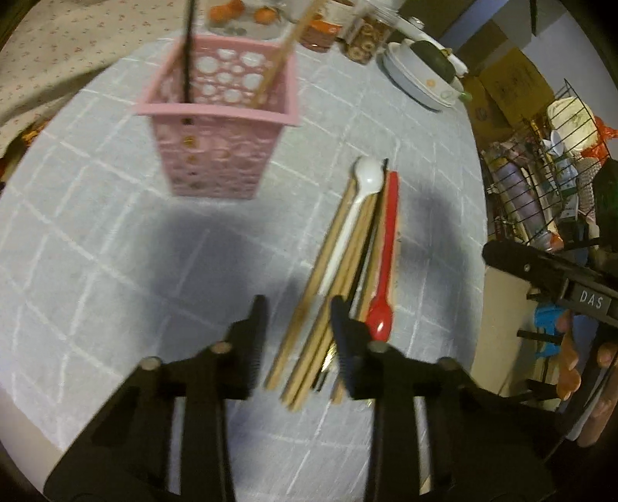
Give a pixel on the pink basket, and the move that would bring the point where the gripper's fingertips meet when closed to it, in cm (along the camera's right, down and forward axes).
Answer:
(216,115), offset (-3.5, -9.0, -4.3)

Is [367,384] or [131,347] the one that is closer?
[367,384]

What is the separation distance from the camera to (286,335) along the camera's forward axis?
16.7cm

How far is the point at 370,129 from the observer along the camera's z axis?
10.41 inches

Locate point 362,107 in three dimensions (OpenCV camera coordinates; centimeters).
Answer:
(8.6, -18.3, 27.3)

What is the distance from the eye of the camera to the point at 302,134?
8.82 inches

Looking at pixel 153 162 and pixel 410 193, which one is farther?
pixel 410 193

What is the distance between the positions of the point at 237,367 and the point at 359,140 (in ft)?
0.847

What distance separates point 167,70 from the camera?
0.086 metres

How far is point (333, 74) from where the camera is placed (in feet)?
0.909

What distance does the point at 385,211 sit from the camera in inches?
8.90

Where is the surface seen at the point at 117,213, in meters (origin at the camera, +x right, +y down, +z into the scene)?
(-0.143, -0.024, 0.146)

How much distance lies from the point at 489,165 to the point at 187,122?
0.677 metres

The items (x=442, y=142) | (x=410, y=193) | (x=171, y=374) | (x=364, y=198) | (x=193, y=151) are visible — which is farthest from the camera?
(x=442, y=142)

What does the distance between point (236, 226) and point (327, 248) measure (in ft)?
0.249

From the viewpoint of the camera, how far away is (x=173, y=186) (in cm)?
15.4

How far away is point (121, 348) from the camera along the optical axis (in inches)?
4.82

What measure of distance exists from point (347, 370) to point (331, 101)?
28.7 centimetres
